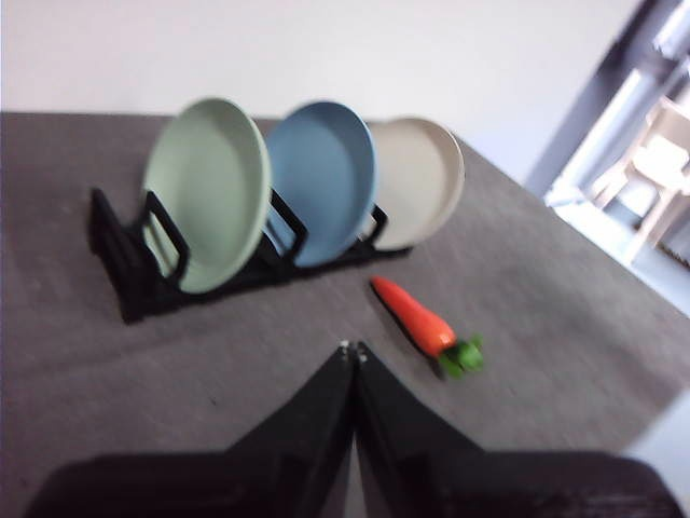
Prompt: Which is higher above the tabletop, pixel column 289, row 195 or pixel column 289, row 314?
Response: pixel column 289, row 195

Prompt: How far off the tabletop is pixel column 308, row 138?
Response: 0.130 metres

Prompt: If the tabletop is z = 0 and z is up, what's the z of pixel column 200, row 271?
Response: 0.040 metres

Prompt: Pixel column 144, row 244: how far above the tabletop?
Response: 0.029 metres

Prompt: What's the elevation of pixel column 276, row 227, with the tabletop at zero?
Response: 0.037 metres

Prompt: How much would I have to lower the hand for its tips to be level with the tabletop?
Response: 0.298 metres

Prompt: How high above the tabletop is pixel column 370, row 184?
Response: 0.153 metres

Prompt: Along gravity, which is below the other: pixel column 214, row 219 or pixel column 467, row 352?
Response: pixel column 467, row 352

